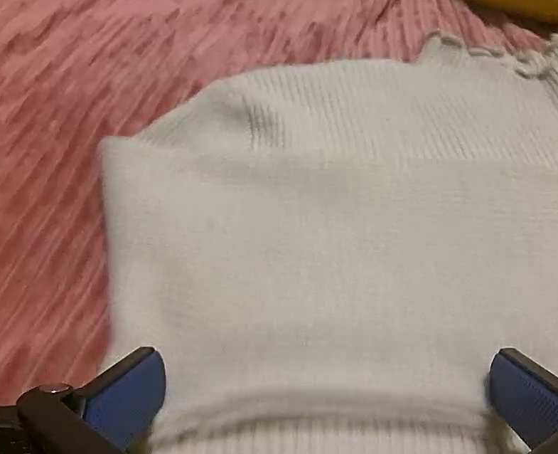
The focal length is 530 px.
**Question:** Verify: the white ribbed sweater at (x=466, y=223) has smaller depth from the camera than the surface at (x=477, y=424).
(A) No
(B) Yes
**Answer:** A

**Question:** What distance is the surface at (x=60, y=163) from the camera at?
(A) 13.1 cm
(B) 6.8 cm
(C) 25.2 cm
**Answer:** C

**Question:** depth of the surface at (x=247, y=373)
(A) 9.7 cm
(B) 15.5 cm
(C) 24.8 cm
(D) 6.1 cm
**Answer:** B

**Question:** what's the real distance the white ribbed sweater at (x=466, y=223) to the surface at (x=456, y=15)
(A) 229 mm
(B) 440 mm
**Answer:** A

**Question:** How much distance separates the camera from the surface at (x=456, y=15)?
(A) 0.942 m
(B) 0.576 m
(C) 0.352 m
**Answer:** C

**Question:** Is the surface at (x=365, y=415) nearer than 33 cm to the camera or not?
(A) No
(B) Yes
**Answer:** B

